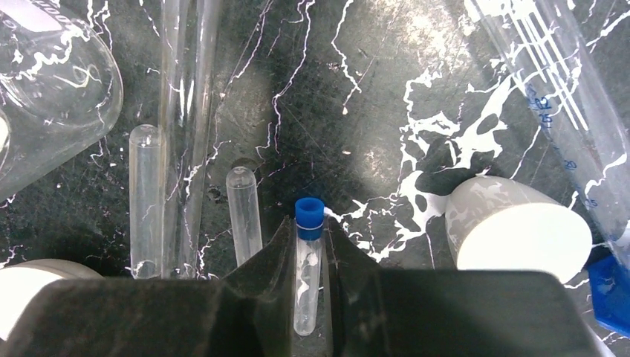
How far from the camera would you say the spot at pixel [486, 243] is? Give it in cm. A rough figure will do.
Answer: 11cm
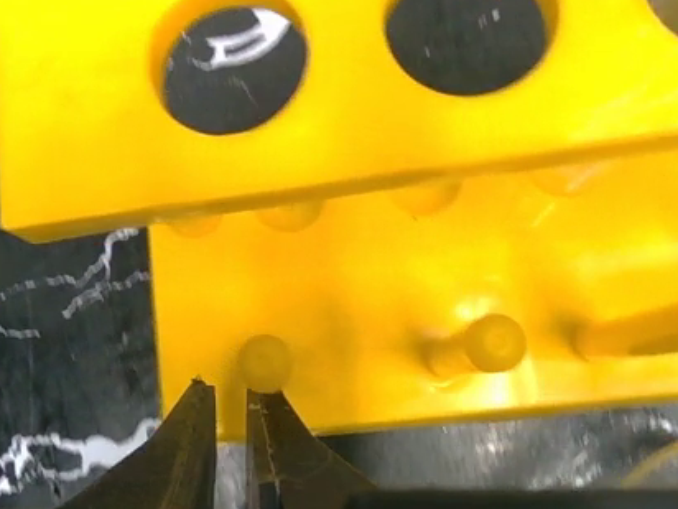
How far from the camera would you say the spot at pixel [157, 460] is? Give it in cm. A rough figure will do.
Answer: 9cm
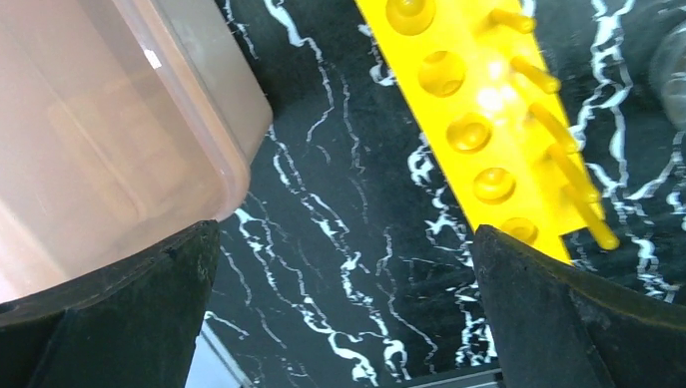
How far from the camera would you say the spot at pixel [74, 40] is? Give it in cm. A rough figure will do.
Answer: 16cm
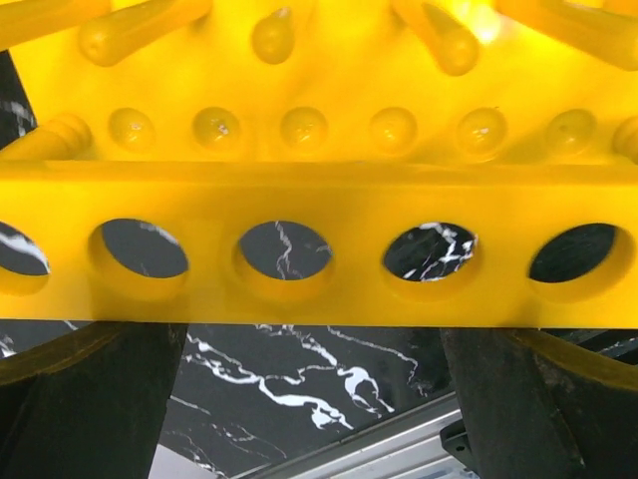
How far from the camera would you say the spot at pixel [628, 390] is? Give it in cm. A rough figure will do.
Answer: 6cm
